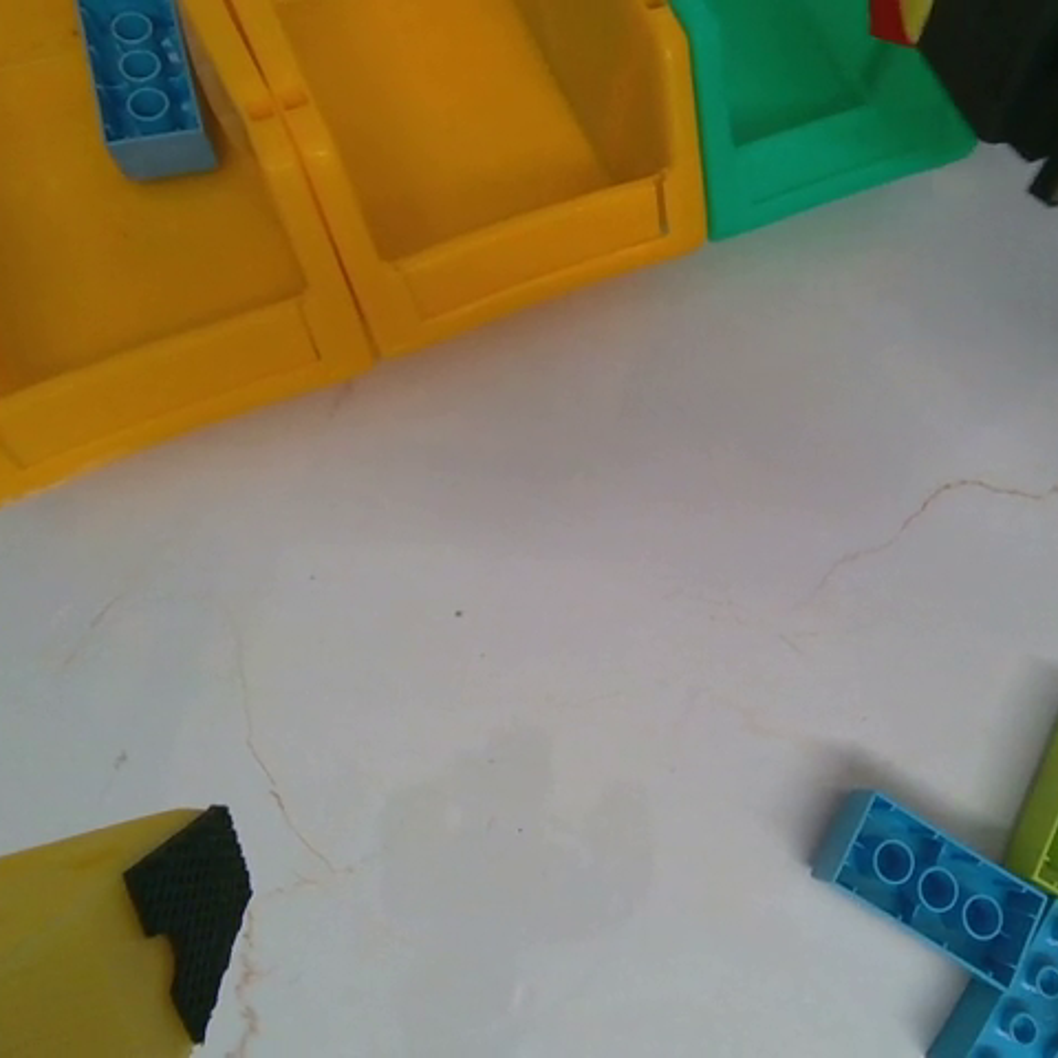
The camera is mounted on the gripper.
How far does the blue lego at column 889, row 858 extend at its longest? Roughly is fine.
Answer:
7 centimeters.
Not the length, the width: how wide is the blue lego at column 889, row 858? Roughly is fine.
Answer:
3 centimeters.
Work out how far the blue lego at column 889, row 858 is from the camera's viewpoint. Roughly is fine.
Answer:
27 centimeters.
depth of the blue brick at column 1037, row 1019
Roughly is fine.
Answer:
26 centimeters.
